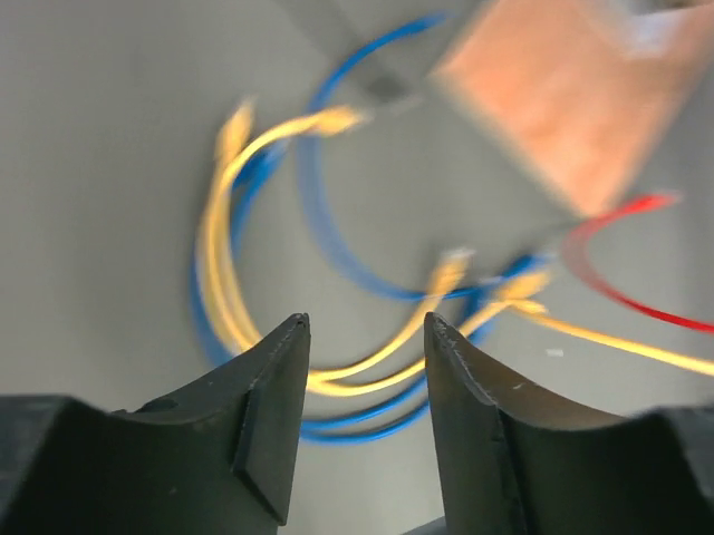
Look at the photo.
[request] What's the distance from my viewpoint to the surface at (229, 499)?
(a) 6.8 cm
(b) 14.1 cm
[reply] a
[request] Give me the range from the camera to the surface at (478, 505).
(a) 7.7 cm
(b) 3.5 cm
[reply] a
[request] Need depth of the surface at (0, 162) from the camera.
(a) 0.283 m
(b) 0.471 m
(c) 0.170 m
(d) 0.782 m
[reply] a
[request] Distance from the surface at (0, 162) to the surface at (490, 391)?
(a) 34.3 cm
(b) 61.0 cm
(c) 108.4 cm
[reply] a
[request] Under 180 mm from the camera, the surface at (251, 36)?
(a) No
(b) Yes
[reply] a
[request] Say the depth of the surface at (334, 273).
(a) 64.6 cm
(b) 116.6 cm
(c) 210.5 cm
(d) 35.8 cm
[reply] d
